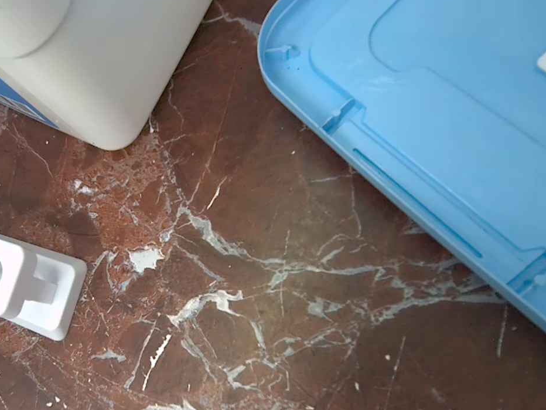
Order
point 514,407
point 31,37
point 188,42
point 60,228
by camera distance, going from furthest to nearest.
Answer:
1. point 188,42
2. point 60,228
3. point 514,407
4. point 31,37

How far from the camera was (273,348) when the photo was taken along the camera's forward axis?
8.06 inches

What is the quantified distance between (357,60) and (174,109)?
0.104 metres

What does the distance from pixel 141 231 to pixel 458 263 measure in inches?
6.28

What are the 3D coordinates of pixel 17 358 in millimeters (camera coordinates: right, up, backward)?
(-155, -88, -205)

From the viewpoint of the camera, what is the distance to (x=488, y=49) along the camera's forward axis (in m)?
0.242

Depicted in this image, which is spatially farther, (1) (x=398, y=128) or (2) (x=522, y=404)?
(1) (x=398, y=128)

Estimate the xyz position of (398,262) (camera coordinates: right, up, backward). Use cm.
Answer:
(5.6, -2.8, -21.7)

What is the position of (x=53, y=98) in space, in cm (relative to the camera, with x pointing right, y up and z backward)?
(-10.7, 5.1, -18.1)

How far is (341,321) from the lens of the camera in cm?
20.8

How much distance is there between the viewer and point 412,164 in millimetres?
226

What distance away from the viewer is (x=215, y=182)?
0.774 ft

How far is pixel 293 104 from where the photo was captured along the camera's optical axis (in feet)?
0.752

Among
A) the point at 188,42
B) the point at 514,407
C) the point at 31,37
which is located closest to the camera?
the point at 31,37

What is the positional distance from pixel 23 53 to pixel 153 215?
0.366 feet

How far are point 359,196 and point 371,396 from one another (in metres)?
0.092

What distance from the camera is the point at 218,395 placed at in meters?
0.197

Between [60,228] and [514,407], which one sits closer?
[514,407]

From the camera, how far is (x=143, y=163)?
24.3cm

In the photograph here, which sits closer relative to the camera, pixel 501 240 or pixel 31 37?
pixel 31 37

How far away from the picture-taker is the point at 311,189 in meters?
0.231

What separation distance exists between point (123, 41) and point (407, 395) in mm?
202

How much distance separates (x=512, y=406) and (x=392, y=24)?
0.180m
